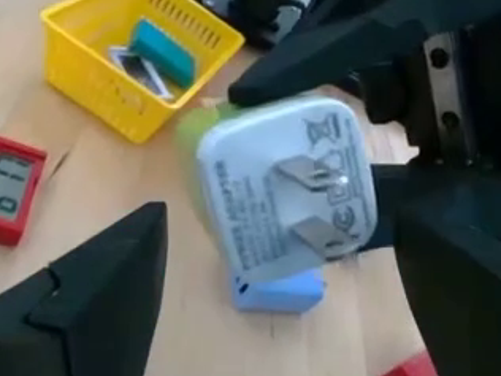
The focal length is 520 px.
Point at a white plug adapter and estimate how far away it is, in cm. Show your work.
Pixel: (281, 157)
Edges: (267, 105), (308, 268)
Span in pixels = sqrt((308 - 267)^2 + (268 - 105)^2) = 168 px
Physical span: about 3.5 cm
Distance from the camera = focal length * physical span / span in pixels = 520 * 3.5 / 168 = 10.8 cm
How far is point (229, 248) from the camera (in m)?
0.101
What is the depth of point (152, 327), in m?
0.094
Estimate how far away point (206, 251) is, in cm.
35.1
